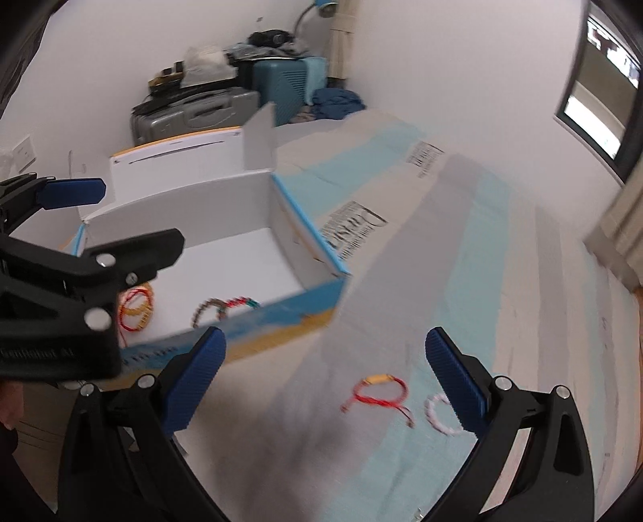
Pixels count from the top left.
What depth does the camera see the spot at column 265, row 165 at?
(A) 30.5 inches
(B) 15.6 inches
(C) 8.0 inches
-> B
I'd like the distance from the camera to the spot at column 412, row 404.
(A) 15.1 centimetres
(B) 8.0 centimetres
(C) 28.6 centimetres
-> C
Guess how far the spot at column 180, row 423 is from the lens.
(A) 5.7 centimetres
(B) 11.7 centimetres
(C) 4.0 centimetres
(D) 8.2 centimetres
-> A
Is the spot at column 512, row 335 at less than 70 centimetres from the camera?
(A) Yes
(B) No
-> A
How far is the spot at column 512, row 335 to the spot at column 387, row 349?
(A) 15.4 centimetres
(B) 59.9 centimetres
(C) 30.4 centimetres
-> C
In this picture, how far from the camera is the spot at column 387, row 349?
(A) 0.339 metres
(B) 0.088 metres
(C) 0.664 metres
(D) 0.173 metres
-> A
